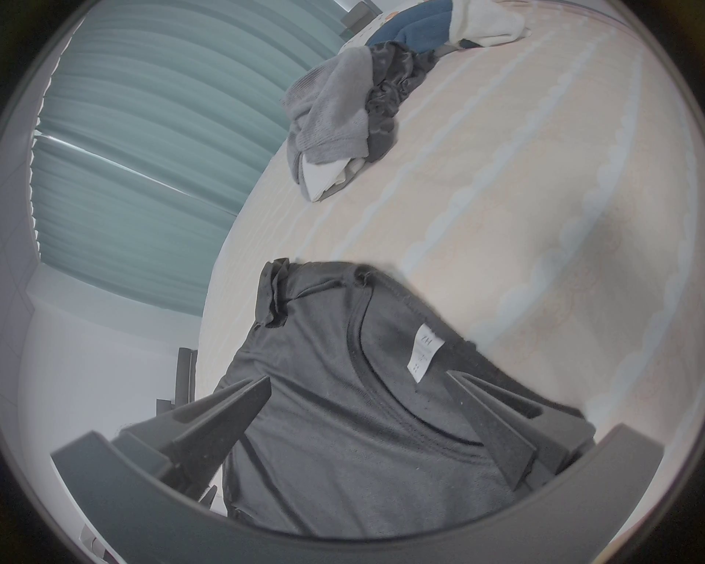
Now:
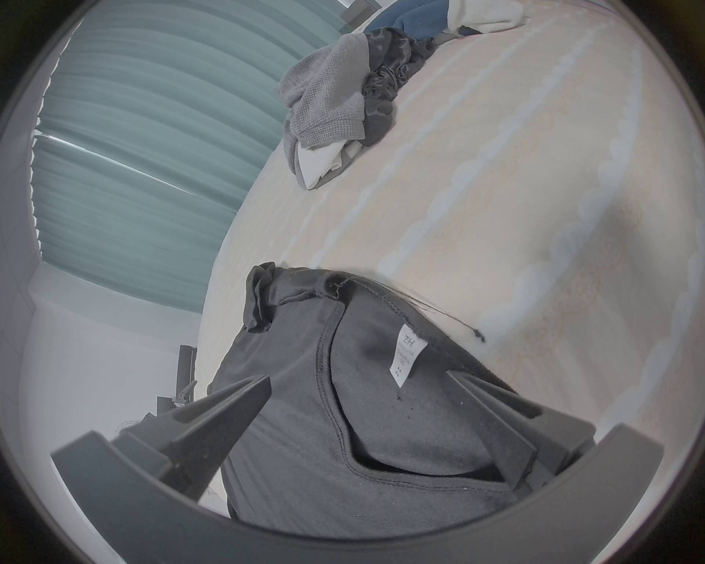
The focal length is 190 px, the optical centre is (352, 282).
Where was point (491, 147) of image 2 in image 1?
[486, 173]
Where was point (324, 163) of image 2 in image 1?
[329, 178]
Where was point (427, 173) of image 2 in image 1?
[426, 196]
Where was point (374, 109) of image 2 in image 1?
[377, 128]
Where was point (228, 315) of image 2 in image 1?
[231, 319]
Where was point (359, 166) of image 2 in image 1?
[362, 182]
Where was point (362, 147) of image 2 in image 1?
[365, 162]
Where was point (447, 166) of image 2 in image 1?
[444, 190]
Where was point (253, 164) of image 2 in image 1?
[251, 166]
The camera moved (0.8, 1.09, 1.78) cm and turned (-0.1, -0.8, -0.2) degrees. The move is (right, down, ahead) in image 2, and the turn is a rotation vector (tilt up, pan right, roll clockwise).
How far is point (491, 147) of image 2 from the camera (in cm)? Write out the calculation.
In image 1: (486, 173)
Lens distortion: too large to triangulate
Depth by eye ≈ 9.7 cm
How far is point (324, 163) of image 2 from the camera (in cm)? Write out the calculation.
In image 1: (329, 178)
Lens distortion: too large to triangulate
Depth by eye ≈ 20.8 cm
